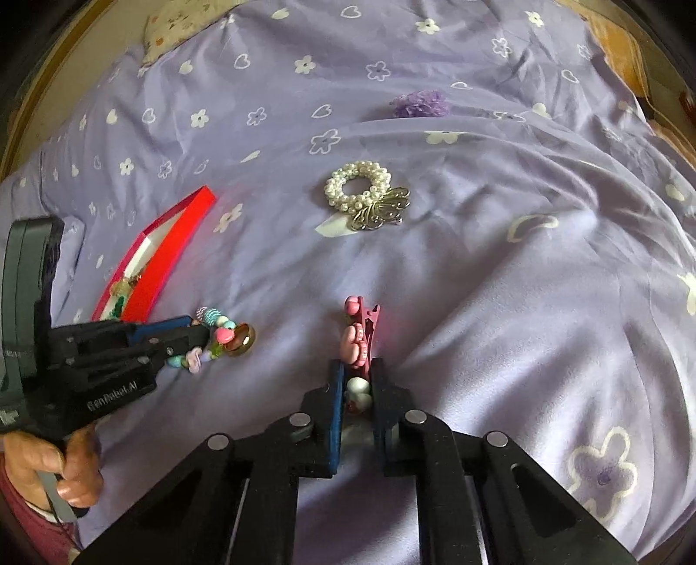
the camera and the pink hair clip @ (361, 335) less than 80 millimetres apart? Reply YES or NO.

NO

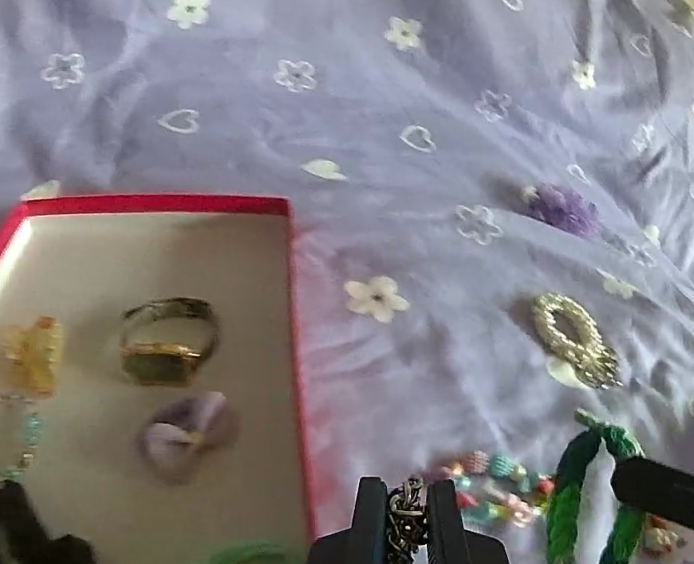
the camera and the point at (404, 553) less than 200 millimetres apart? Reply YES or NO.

YES

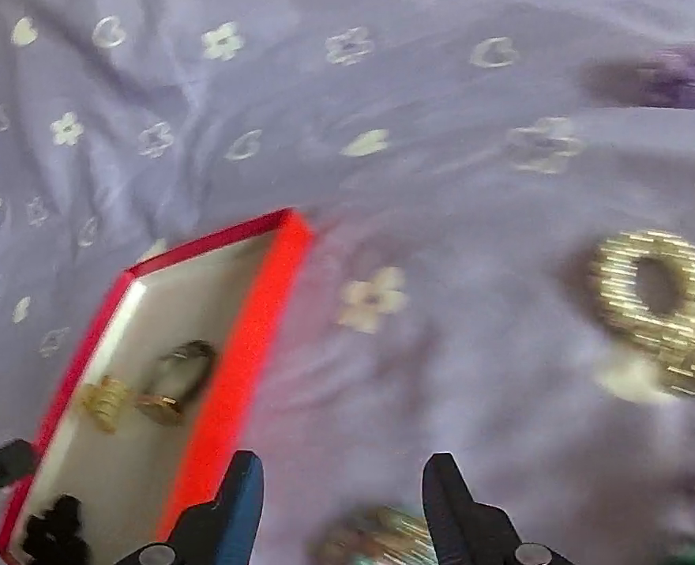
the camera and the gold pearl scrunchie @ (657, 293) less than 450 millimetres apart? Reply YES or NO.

YES

